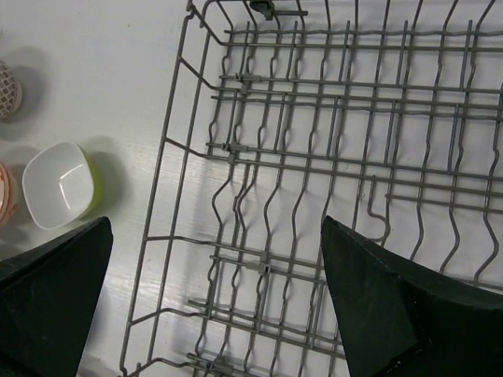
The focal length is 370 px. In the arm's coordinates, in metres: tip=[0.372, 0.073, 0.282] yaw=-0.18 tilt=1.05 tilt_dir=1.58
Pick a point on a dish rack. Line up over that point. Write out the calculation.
Dish rack: pixel (349, 92)
Where the gripper would land: (303, 233)
Error right in the image ≈ 0.056 m
Error up in the image ≈ 0.152 m
Image right, in the arm's axes = (cos(yaw), sin(yaw)) = (cos(-0.18), sin(-0.18)) = (0.984, -0.179)
Image up, in the arm's axes = (-sin(yaw), cos(yaw)) = (0.179, 0.984)
Move = error right × image right + error up × image up = 0.056 × (0.984, -0.179) + 0.152 × (0.179, 0.984) = (0.082, 0.140) m
Target = tip + move = (0.372, 0.073) + (0.082, 0.140) = (0.454, 0.213) m
Length of the move = √(0.082² + 0.140²) = 0.162 m
Already lined up (within 0.02 m)? 0.162 ≥ 0.02, so no
